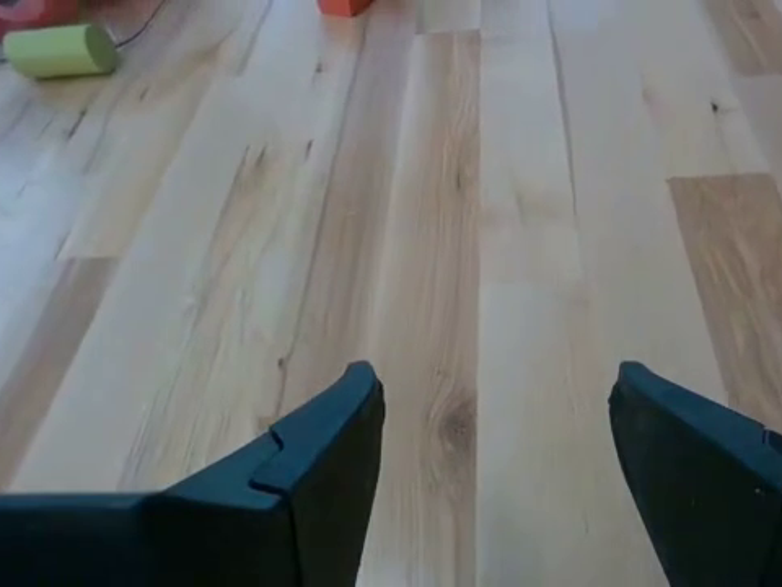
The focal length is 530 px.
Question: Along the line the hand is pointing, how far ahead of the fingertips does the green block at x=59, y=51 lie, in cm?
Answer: Around 28.2 centimetres

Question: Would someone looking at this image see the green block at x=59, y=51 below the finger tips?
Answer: No

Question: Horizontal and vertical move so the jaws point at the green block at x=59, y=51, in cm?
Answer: Left 26.7 centimetres, up 9.2 centimetres

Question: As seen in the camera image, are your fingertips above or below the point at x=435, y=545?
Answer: Above

